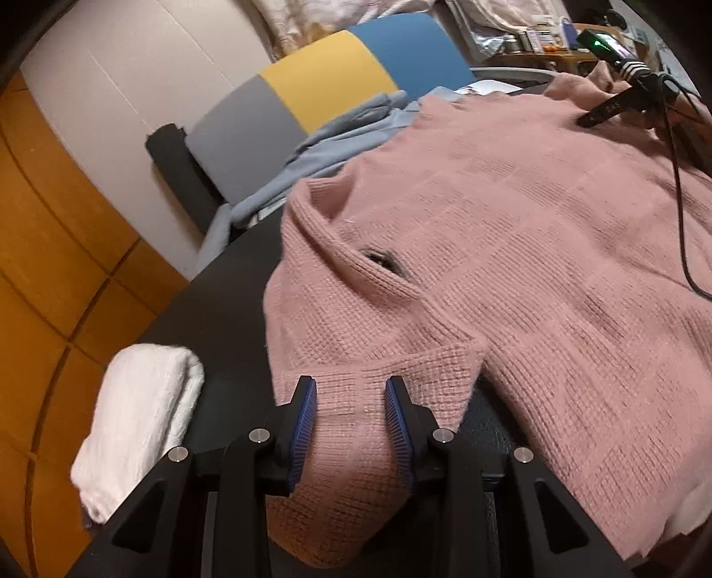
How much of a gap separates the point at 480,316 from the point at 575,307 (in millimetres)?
54

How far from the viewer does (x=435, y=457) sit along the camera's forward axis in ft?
0.225

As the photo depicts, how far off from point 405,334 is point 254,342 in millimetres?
170

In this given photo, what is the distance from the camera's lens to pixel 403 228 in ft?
0.684

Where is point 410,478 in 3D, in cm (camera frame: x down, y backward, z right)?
(4.8, -6.6, 1.7)

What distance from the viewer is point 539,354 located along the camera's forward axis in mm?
99

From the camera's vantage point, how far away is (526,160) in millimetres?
188

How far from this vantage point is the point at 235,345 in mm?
270

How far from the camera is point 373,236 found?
0.220 meters

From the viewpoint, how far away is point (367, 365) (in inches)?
5.22

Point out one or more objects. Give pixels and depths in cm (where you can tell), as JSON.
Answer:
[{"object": "dark tabletop", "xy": [223, 311], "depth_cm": 33.0}, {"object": "cable", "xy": [681, 214]}, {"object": "white folded towel", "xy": [143, 423], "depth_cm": 19.5}, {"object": "pink sweater", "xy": [512, 249], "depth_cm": 14.5}]

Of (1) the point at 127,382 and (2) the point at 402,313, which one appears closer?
(2) the point at 402,313

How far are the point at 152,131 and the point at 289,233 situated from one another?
1252 mm

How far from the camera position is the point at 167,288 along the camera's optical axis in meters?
1.106

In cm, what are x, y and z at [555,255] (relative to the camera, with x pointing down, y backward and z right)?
(-3.2, -12.6, 12.1)

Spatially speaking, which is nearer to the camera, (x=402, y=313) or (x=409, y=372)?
(x=409, y=372)

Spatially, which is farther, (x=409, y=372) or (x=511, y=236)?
(x=511, y=236)

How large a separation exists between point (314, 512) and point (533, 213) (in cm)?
22.1
